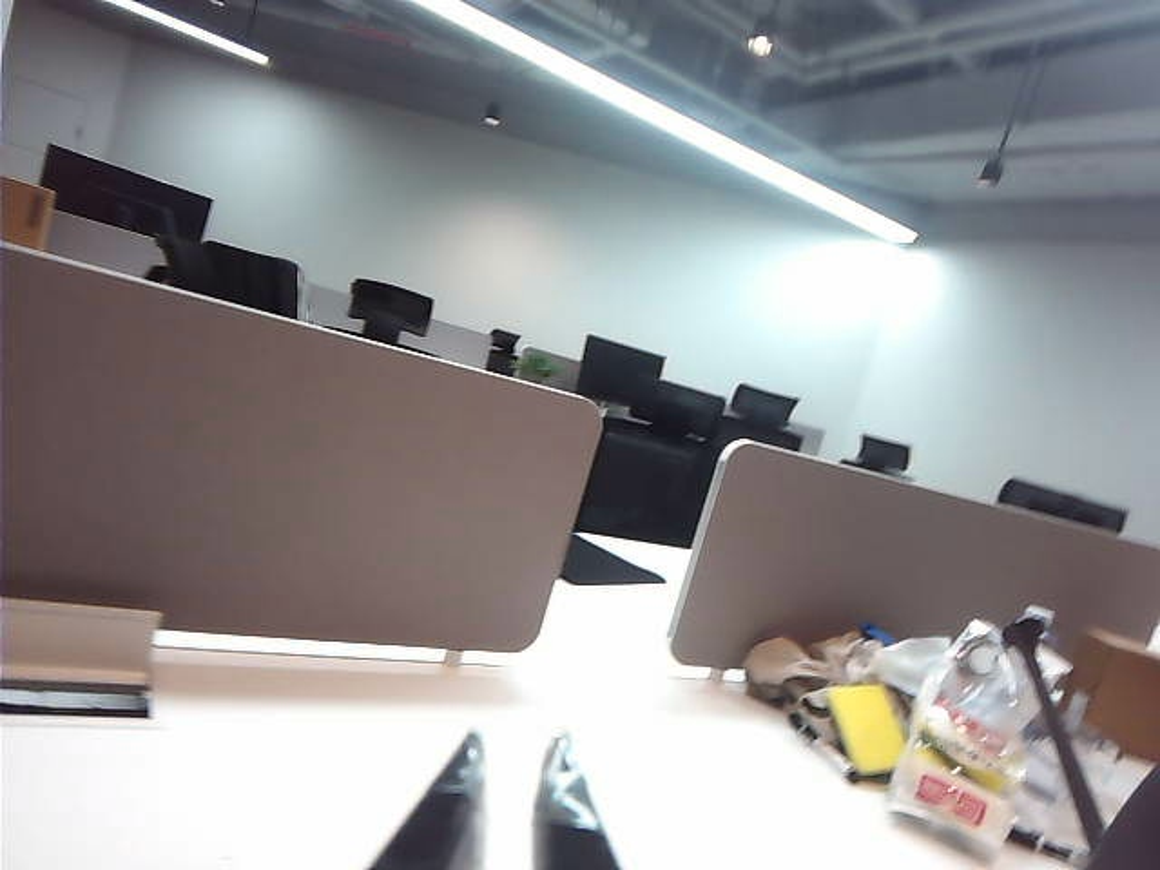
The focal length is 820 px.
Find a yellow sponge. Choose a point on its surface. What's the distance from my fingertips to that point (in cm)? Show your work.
Where the fingertips would meet: at (515, 767), depth ~ 9.5 cm
Yellow sponge: at (867, 725), depth ~ 101.1 cm
Ahead = object depth - fingertip depth = 101.1 - 9.5 = 91.6 cm
Right of the fingertips ~ 34.1 cm
Down from the fingertips ~ 31.5 cm
Total distance = sqrt(ahead**2 + right**2 + down**2) = sqrt(91.6**2 + 34.1**2 + 31.5**2) = 102.7 cm
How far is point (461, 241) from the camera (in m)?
5.219
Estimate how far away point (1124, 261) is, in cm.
442.6
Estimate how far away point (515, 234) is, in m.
5.235
